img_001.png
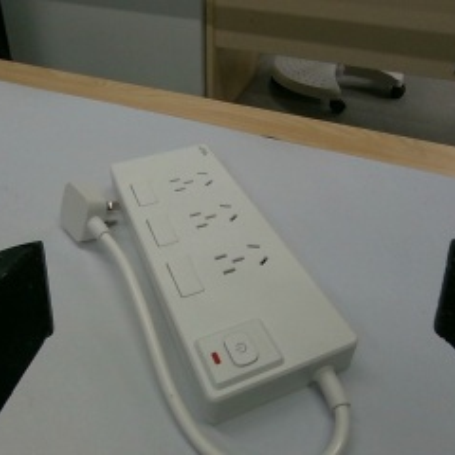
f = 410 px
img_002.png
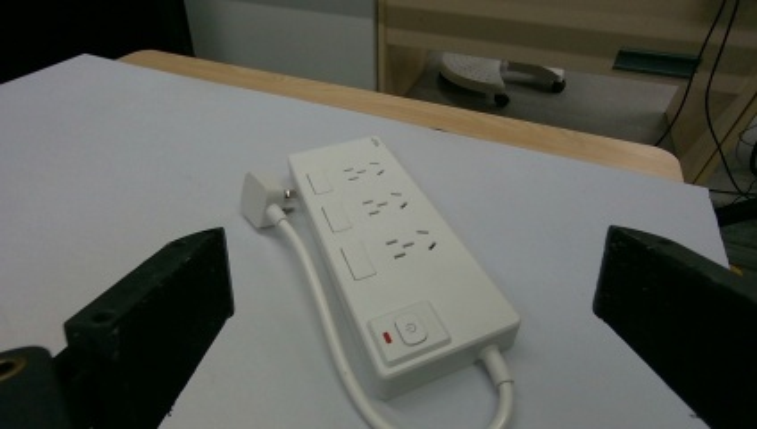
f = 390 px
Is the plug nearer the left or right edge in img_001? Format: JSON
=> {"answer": "left"}
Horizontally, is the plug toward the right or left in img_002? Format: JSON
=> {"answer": "left"}
